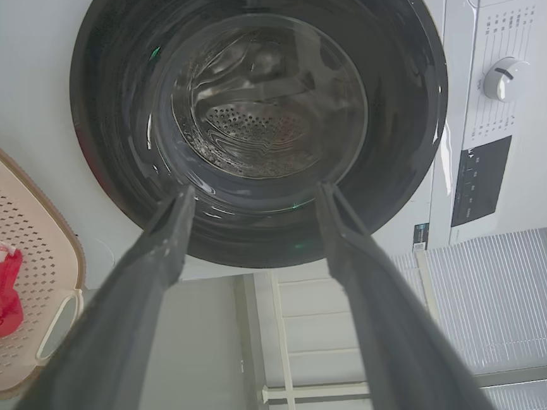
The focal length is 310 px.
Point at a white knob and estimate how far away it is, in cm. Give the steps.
Location: (505, 79)
Endpoints: (499, 101), (512, 57)
Size in pixels = √((512 − 499)² + (101 − 57)²) = 46 px
Physical size ≈ 5.7 cm
Distance from the camera = focal length × physical size ÷ size in pixels = 310 × 5.7 ÷ 46 = 38.4 cm
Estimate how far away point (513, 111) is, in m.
0.452
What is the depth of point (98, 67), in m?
0.390
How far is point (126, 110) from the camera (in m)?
0.428
